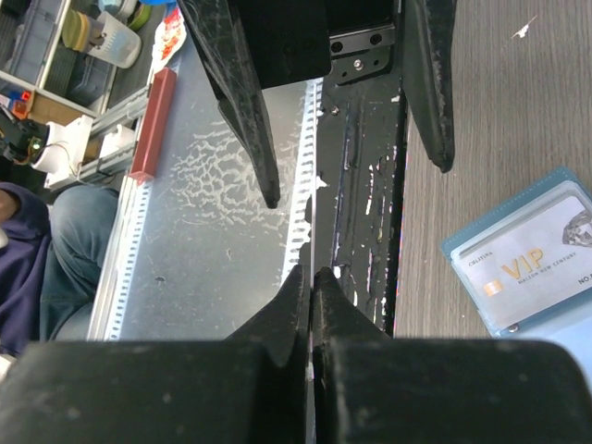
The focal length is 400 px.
Is the vip card at (542, 260) at less than 50 cm from the camera? Reply YES or NO. YES
Is the point at (100, 183) more in the foreground than the point at (411, 358)? Reply YES or NO. NO
What's the distance to the point at (463, 124) from the camera position? 33.2 cm
The point at (141, 79) — depth? 321.6 cm
Does the point at (400, 294) appear deeper in the image than the point at (339, 259)? Reply YES or NO. NO
